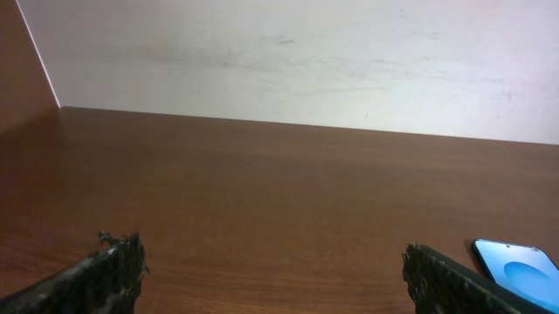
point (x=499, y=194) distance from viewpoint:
435 mm
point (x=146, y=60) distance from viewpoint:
590 mm
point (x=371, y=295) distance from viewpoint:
276 mm
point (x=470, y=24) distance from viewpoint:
503 mm
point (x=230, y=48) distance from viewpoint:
563 mm
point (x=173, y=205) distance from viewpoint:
379 mm
